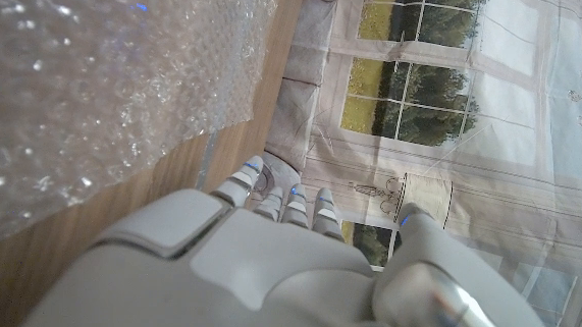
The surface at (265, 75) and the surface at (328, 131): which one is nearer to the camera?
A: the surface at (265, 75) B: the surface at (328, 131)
A: the surface at (265, 75)
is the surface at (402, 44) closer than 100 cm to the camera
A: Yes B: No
A: Yes
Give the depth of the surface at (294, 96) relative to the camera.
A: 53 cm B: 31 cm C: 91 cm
A: 53 cm
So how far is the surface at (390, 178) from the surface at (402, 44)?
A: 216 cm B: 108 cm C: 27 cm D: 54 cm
C: 27 cm
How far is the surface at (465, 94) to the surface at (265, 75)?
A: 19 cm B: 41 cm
B: 41 cm
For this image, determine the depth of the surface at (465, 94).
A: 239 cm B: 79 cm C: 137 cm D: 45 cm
D: 45 cm
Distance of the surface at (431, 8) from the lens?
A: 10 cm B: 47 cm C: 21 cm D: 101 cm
B: 47 cm
